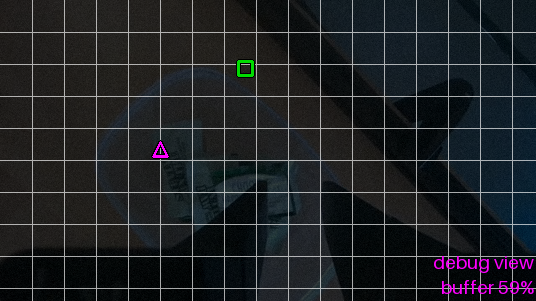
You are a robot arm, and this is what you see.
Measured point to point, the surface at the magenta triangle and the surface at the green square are 84 mm apart.
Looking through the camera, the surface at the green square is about 200 mm away.
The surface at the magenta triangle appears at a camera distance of 174 mm.
